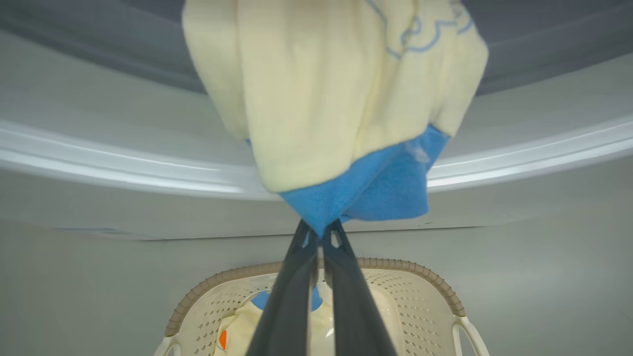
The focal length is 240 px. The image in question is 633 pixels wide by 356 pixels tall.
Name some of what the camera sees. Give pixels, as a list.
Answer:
- garment [336,99]

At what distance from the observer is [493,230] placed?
451mm
